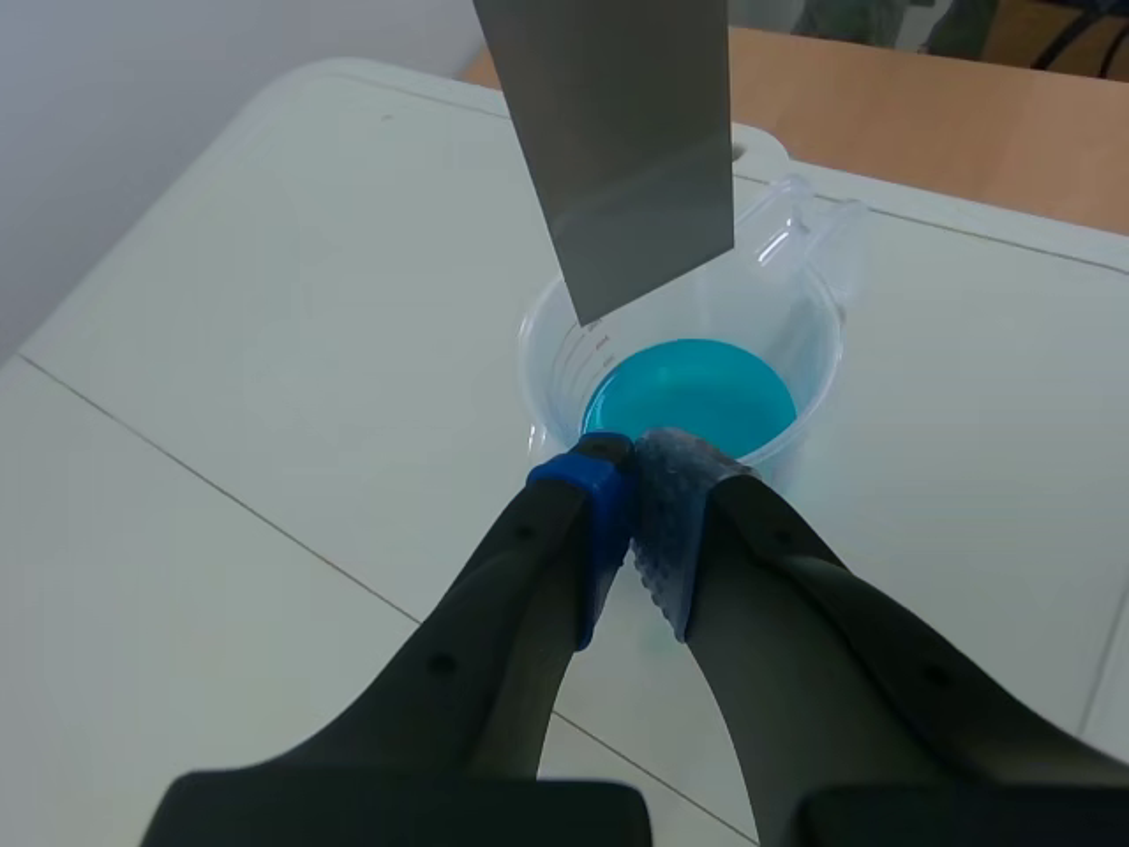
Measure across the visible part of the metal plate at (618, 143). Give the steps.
Actual size ≈ 4.4 cm
Opposite edges: (526, 163), (728, 96)
Size in the image = √((728 - 526)² + (163 - 96)²) = 213 px
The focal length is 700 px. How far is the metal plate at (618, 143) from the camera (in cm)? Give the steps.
Depth = focal length · actual size / size in the image = 700 · 4.4 / 213 = 14.5 cm
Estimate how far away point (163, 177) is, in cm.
56.3
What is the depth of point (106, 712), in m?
0.284
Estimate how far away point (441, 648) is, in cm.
6.5
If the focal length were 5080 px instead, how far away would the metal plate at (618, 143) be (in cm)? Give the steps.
Depth = focal length · actual size / size in the image = 5080 · 4.4 / 213 = 104.9 cm
